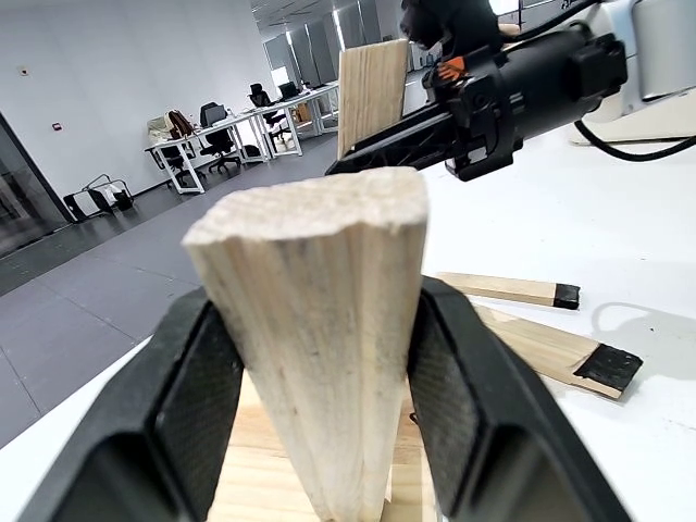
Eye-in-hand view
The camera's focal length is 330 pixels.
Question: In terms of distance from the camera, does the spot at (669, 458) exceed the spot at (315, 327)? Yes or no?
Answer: Yes

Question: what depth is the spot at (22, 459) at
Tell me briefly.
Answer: It's 30.3 centimeters away.

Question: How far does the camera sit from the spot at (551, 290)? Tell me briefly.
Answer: 31.0 centimeters.

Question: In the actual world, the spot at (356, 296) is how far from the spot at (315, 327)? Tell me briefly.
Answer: That's roughly 1.2 centimeters.

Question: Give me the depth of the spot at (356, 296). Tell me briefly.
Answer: Roughly 6.5 centimeters from the viewpoint.

